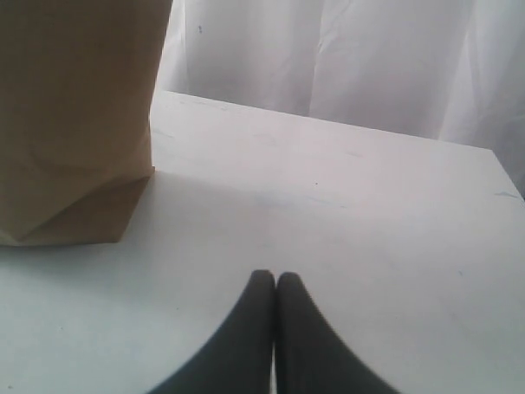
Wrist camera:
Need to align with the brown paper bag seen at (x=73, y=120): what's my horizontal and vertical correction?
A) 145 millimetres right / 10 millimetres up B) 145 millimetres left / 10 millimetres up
B
